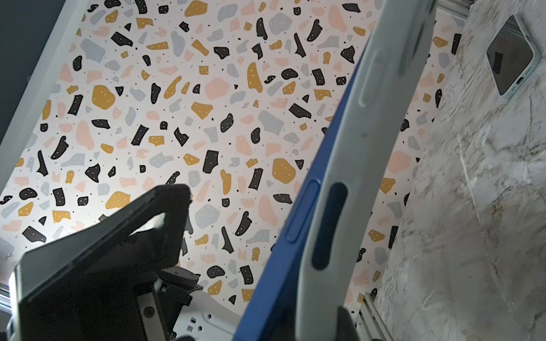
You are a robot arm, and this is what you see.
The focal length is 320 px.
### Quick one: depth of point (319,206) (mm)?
87 millimetres.

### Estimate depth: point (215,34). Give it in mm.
849 millimetres.

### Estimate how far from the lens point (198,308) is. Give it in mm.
495 millimetres.

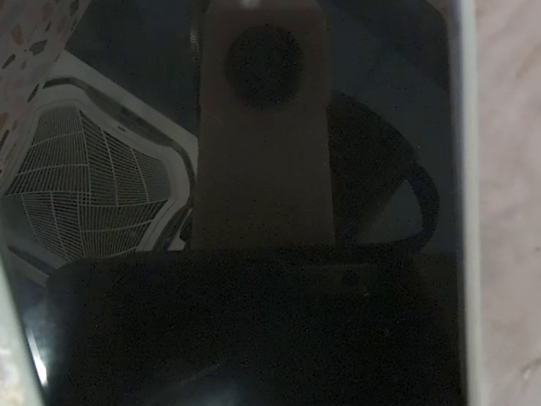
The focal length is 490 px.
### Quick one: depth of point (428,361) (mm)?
82 millimetres.

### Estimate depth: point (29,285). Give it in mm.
78 millimetres.

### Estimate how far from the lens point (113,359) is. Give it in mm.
80 millimetres.

